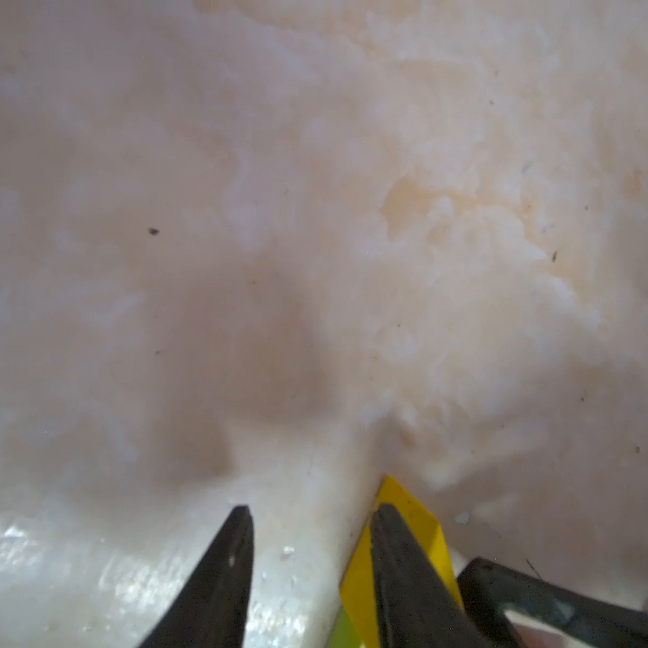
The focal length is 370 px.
Q: In 3D, how far are the fingertips from the yellow triangular block at (432,527)?
A: approximately 0.036m
